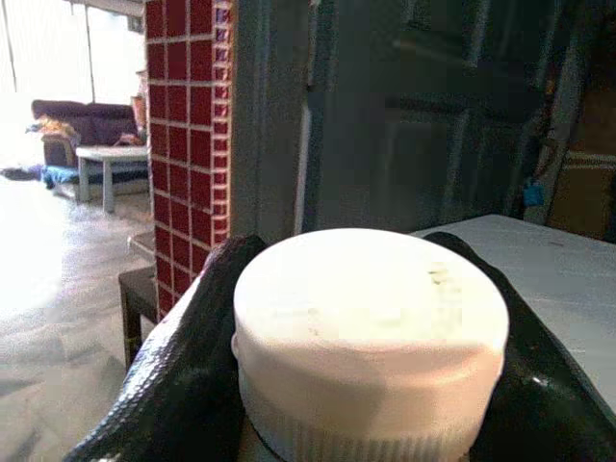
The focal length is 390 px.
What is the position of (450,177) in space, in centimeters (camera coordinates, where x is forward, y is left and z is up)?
(78.9, -29.0, 9.9)

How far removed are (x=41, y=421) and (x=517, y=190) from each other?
4.522ft

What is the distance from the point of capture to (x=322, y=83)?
49.5cm

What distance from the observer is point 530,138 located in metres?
0.97

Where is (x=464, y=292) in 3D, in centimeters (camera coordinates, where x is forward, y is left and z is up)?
(6.1, -2.5, -1.0)

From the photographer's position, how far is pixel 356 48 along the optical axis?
1.676 feet

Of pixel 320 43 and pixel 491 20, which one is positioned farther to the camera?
pixel 491 20

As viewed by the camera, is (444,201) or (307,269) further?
(444,201)

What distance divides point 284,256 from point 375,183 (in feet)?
1.84

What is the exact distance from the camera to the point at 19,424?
1.02 meters

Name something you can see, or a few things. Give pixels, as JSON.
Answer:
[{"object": "white container", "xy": [371, 336]}]

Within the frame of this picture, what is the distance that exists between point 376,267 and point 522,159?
1.06 meters

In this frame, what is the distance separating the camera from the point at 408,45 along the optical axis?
1.907 ft

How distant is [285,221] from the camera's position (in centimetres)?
52.2

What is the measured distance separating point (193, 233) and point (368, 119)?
290 mm

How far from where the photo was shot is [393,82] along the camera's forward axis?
57.9 cm

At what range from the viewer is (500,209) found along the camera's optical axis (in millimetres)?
960

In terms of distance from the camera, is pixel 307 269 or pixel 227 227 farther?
pixel 227 227
